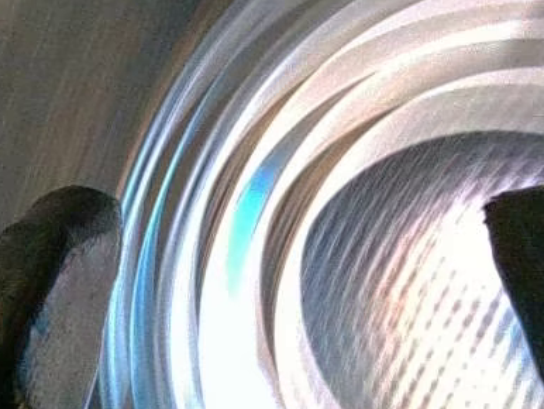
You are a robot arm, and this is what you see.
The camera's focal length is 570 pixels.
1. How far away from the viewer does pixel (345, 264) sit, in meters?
0.451 meters
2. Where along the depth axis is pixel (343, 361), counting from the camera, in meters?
0.447 meters
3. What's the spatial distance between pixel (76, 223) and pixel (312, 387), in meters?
0.405 meters
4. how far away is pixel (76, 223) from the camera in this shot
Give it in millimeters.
75 millimeters
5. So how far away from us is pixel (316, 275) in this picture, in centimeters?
45.5 centimeters
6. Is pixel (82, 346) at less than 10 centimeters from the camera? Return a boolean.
true
